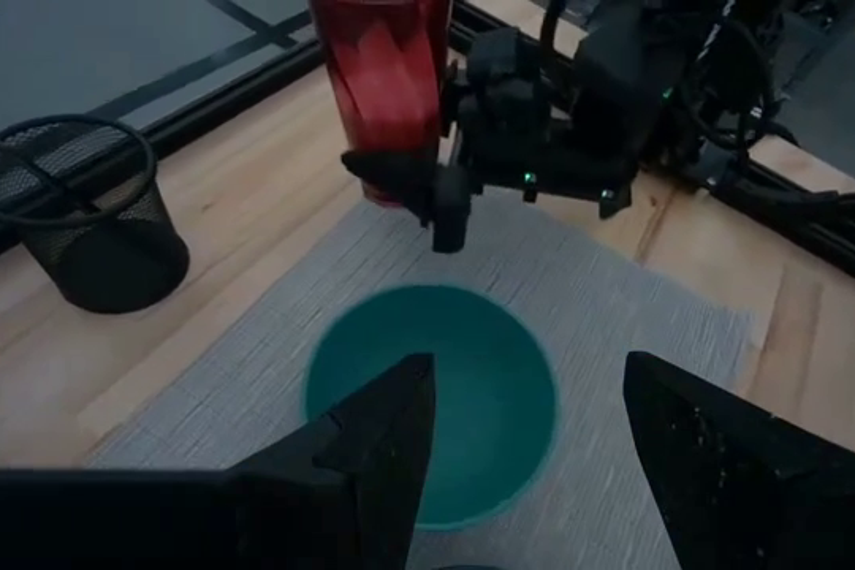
To be level with the teal bowl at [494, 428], the gripper must still advance 0.201 m.
Lining up the fingers on the teal bowl means moving them 0.009 m to the left and 0.153 m down.
